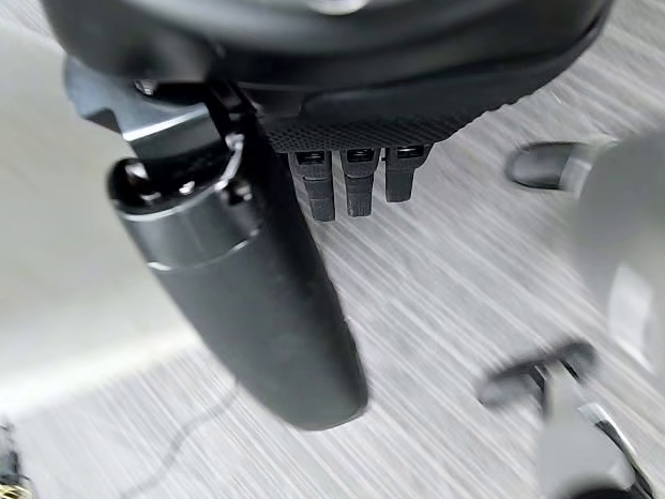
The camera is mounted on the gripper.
Estimate how far from the lens point 626,57 is.
1. 36.5 inches
2. 19.1 inches
Answer: 2
What is the distance between the camera and point 518,267?
1. 10.3 inches
2. 15.1 inches
3. 21.9 inches
Answer: 3
Quick one: point 585,119 nearer the lens than point 359,455?
1. Yes
2. No
Answer: 1
